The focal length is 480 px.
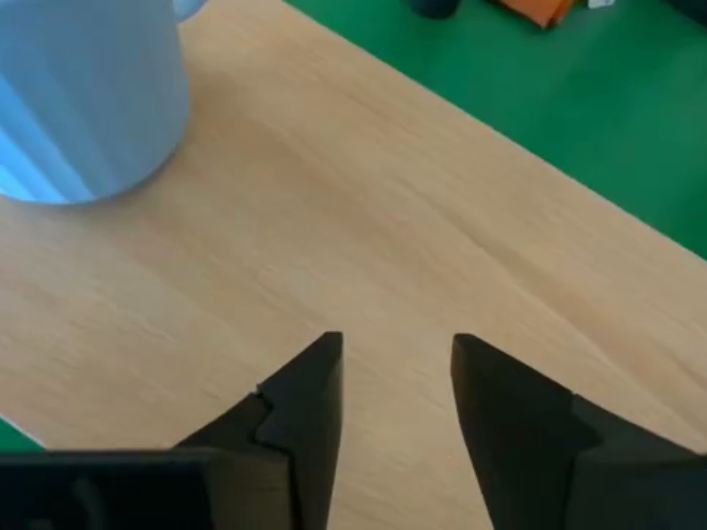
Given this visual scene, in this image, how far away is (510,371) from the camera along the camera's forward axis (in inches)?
3.27

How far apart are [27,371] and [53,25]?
110 millimetres

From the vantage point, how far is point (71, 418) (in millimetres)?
152

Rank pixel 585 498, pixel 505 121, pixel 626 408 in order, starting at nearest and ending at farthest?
pixel 585 498 → pixel 626 408 → pixel 505 121

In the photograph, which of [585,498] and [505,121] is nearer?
[585,498]

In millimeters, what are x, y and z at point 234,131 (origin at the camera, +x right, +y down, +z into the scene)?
(-49, -55, 198)

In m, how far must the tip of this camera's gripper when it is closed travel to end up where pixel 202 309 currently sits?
0.088

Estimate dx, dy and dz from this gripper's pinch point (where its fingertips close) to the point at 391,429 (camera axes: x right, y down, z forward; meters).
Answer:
(0.003, 0.038, 0.058)

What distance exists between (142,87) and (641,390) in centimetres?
20.7

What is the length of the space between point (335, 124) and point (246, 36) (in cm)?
6.1

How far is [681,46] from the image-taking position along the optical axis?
49.3cm

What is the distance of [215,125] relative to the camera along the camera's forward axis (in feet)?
0.648

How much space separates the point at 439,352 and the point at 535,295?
1.93 inches

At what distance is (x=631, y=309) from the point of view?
19.8 cm

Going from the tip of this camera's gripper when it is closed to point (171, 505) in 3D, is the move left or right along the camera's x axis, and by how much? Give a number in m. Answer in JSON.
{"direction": "left", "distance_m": 0.024}

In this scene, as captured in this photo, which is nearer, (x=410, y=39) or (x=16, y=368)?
(x=16, y=368)

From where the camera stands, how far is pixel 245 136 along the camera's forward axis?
19.8cm

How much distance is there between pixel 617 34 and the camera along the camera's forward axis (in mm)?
480

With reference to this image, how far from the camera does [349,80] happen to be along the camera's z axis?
0.720 ft

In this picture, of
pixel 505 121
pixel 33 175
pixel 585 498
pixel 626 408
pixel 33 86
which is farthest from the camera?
pixel 505 121

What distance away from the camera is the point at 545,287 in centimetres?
19.6

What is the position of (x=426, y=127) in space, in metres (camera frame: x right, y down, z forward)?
(0.033, -0.063, 0.218)

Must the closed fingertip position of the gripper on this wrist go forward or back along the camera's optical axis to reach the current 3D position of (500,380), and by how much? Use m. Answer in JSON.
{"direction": "back", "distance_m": 0.030}

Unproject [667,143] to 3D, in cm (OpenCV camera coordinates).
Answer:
(29.4, -11.4, 44.2)

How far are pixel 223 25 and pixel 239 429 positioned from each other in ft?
0.689

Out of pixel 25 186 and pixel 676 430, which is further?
pixel 676 430

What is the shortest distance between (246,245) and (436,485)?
4.33 inches
